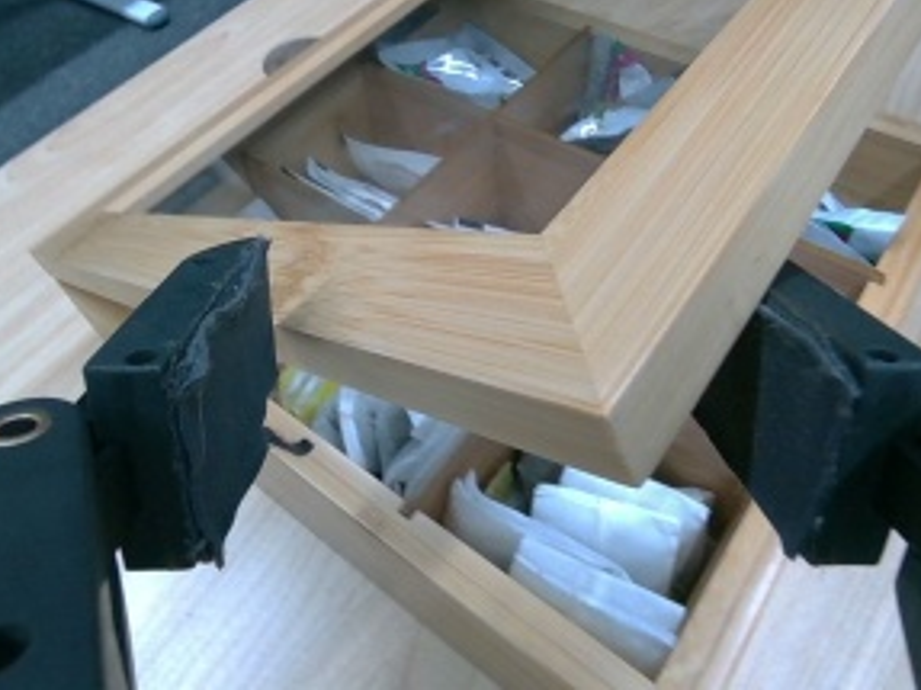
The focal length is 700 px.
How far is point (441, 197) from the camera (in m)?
0.259
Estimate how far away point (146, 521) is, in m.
0.077
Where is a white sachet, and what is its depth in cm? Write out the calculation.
Location: (630, 617)
Opposite edges: (514, 565), (671, 644)
Span in pixels = sqrt((671 - 514)^2 + (644 - 565)^2) = 176 px
Real span ≈ 3.9 cm
Distance = focal length * real span / span in pixels = 700 * 3.9 / 176 = 15.5 cm
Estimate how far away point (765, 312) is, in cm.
8.2
